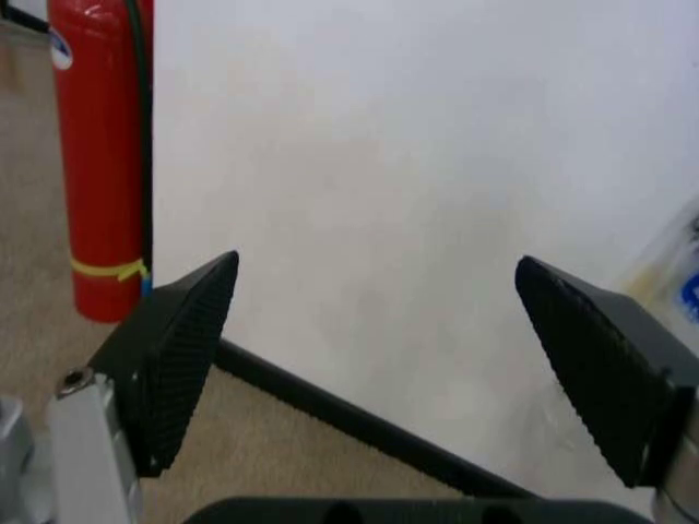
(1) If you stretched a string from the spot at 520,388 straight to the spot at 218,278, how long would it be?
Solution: 55 cm
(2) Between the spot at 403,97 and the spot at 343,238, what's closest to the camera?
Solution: The spot at 403,97
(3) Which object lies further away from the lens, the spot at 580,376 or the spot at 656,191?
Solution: The spot at 656,191
